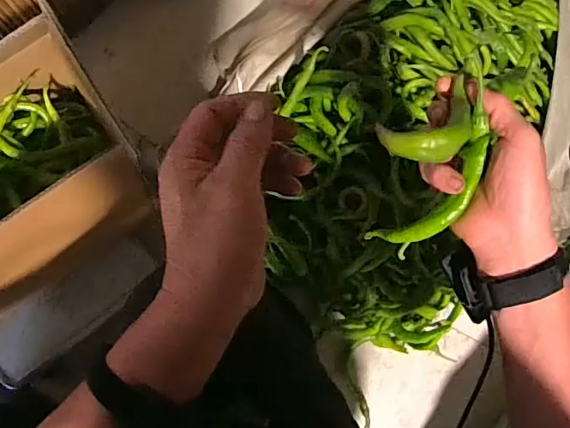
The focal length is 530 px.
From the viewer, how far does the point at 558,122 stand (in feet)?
2.403

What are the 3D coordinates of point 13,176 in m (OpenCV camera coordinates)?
(-0.292, -0.029, 0.517)

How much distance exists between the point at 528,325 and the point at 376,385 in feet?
1.748

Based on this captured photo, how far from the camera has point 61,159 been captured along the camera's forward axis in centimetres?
54.1

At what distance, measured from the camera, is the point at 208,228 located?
0.903 feet

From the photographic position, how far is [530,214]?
34.6 centimetres

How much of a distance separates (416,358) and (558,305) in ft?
1.782

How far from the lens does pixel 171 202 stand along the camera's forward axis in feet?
0.929

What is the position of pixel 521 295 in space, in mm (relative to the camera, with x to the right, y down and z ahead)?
(172, 66, 360)

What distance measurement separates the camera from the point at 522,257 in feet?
1.165

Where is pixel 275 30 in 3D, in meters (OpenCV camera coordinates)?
(-0.015, -0.282, 0.782)

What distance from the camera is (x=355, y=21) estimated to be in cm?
71.8

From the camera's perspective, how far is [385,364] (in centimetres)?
85.7

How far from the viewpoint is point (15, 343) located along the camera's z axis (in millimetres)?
643
